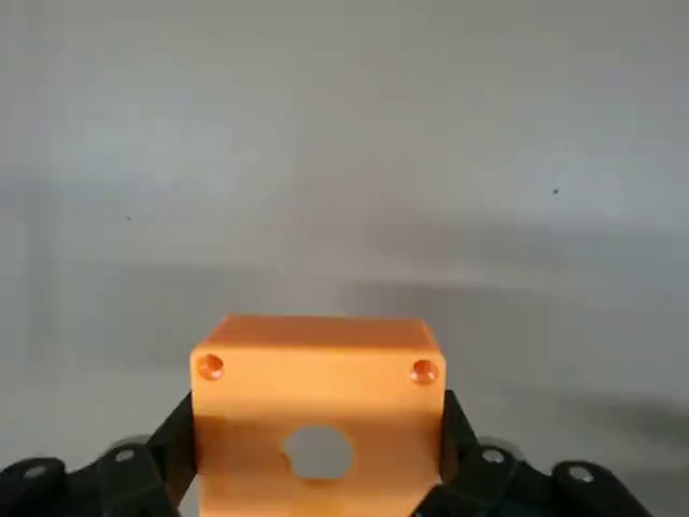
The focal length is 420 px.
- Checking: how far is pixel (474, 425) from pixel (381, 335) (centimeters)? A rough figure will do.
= 23
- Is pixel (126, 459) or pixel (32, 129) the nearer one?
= pixel (126, 459)
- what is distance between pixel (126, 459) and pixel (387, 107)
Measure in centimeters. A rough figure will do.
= 25
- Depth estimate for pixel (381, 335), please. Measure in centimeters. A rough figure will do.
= 14
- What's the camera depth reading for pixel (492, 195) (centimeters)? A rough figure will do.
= 30
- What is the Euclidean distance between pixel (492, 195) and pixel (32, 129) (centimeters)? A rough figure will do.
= 32
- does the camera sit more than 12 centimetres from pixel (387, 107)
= yes
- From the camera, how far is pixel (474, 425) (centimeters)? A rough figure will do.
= 32
